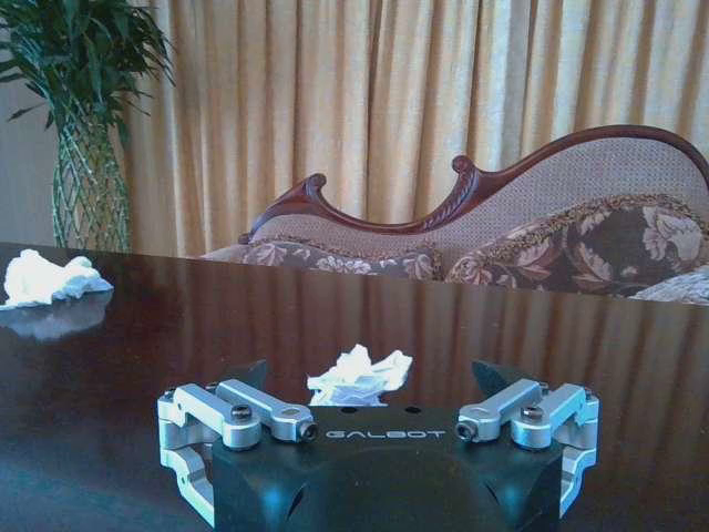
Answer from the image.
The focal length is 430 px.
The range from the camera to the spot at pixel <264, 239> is 1.6 m.
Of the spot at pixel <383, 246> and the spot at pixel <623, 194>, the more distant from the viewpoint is the spot at pixel <383, 246>.
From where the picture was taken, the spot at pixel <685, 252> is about 1.2 m away.
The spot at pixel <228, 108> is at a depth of 2.3 m.
